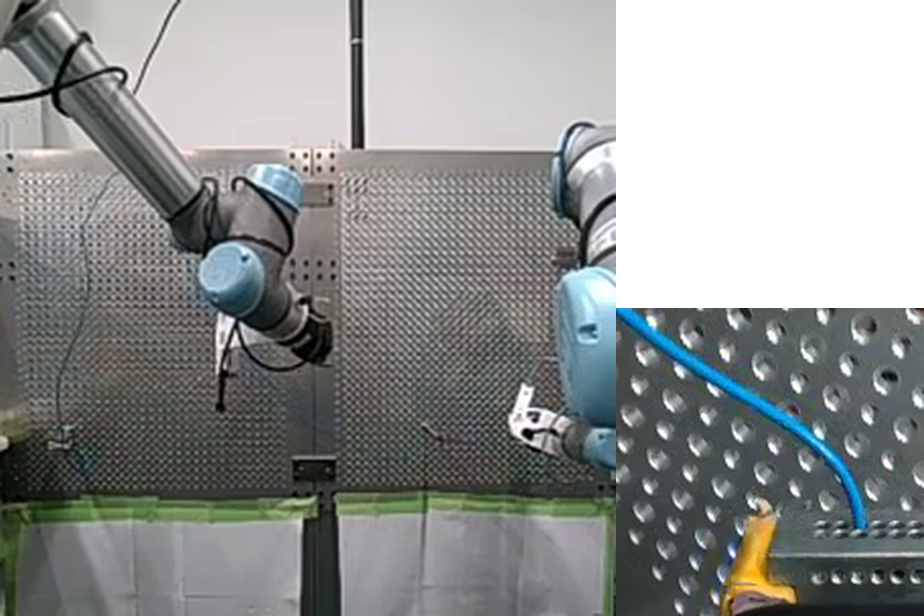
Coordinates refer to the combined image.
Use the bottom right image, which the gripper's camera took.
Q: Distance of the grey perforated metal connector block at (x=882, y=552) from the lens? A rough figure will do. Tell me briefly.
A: Maybe 11 centimeters.
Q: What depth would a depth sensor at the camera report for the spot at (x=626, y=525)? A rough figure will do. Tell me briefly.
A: About 28 centimeters from the camera.
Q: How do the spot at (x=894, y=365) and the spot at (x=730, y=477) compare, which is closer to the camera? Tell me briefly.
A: The spot at (x=894, y=365).
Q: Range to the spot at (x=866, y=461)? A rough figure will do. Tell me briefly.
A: Around 23 centimeters.
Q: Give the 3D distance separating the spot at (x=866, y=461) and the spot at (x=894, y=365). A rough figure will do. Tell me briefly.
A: 4 centimeters
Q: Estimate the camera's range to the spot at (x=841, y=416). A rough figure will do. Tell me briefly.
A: 22 centimeters from the camera.
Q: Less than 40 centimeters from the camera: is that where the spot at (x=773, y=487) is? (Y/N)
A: Y
